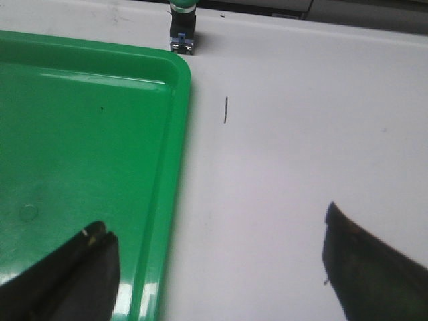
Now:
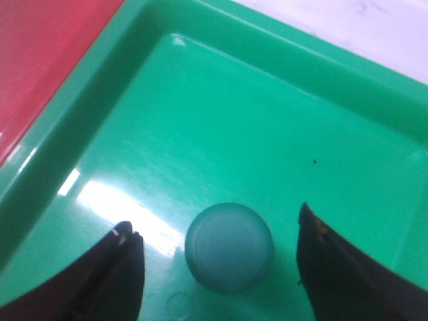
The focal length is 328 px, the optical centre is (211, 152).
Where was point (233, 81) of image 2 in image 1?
[41, 77]
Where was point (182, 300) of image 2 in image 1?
[34, 211]
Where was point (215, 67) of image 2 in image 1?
[26, 72]
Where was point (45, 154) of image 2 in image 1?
out of view
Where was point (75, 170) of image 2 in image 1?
out of view
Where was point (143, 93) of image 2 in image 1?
out of view
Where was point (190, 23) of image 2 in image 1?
out of view
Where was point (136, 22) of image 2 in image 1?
out of view
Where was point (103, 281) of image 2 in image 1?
on the gripper
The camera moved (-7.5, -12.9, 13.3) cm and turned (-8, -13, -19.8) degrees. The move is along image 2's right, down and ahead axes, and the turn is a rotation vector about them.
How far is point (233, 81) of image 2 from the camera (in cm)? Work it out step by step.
In image 1: (41, 77)
Lens distortion: small
Without the rotation = (41, 77) rotated by (8, 13, 19.8) degrees = (160, -5)
Parallax in y = -5 - 81 = -86 px
Pixels from centre = -5 - 152 = -157 px
Depth = (focal length * move down - pixels from centre * move ahead) / parallax = (328 * (-12.9) - (-157) * 13.3) / (-86) = (-4231.2 - (-2088.1)) / (-86) = -2143.1 / (-86) = 24.9 cm
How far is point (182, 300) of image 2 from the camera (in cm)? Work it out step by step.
In image 1: (34, 211)
Lens distortion: small
Without the rotation = (34, 211) rotated by (8, 13, 19.8) degrees = (119, 117)
Parallax in y = 117 - 300 = -183 px
Pixels from centre = 117 - 152 = -35 px
Depth = (focal length * move down - pixels from centre * move ahead) / parallax = (328 * (-12.9) - (-35) * 13.3) / (-183) = (-4231.2 - (-465.5)) / (-183) = -3765.7 / (-183) = 20.6 cm
